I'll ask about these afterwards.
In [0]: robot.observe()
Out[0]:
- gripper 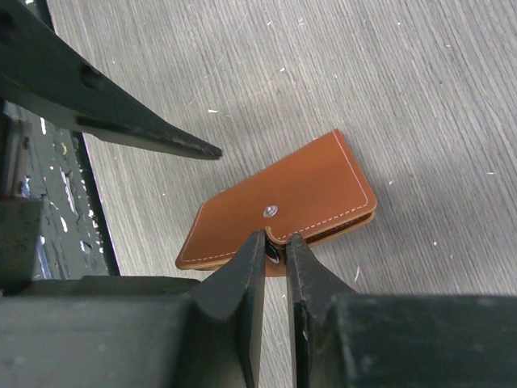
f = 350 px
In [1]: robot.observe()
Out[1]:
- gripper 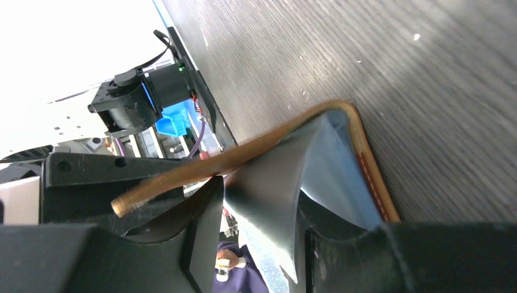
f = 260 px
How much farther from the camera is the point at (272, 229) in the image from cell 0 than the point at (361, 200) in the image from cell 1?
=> 0.070 m
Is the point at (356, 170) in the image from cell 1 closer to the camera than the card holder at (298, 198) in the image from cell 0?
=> yes
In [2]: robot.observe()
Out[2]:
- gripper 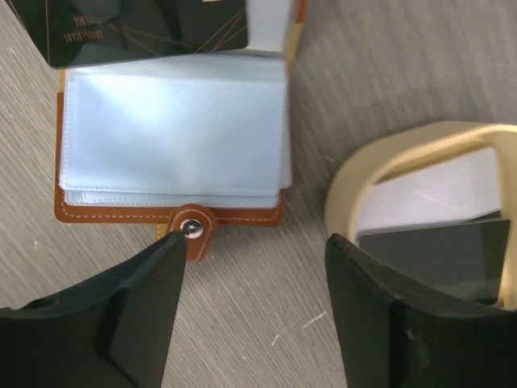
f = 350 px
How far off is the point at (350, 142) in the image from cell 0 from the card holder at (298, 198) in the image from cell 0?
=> 0.063 m
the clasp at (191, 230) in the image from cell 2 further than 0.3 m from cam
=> no
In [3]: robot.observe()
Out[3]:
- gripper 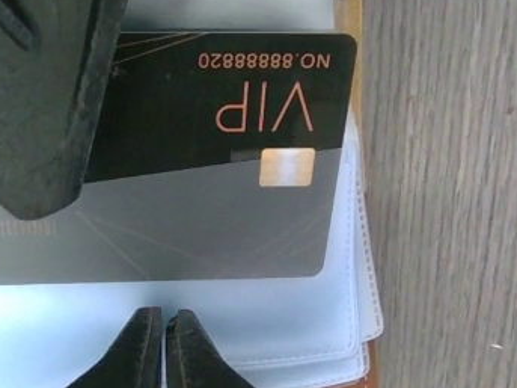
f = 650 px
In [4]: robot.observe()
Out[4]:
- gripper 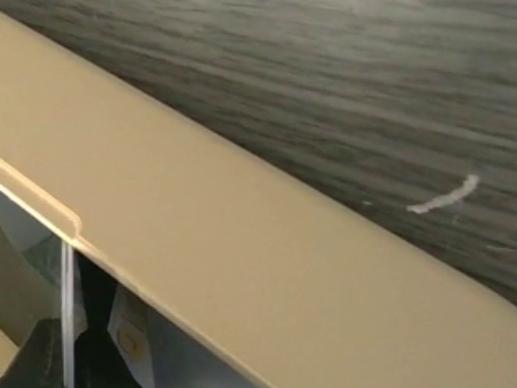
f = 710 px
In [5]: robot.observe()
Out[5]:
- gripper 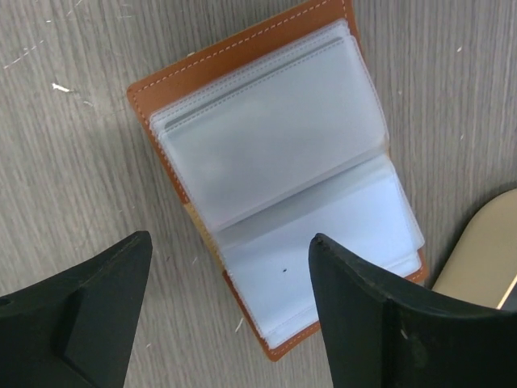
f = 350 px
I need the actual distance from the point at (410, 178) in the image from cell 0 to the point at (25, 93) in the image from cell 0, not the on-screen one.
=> 0.190 m
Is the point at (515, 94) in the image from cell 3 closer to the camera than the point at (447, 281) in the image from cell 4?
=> no
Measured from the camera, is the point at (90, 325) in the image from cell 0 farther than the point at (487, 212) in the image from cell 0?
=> no
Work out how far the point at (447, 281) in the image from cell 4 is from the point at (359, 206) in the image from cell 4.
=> 0.021 m
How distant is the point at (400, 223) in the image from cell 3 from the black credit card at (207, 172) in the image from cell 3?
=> 0.053 m
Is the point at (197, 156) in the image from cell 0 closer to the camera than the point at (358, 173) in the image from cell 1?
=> no
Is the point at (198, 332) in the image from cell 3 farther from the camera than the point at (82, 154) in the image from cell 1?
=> no
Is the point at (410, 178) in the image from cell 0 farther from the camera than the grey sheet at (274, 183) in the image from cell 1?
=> yes
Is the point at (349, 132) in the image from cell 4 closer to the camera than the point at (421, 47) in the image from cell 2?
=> yes
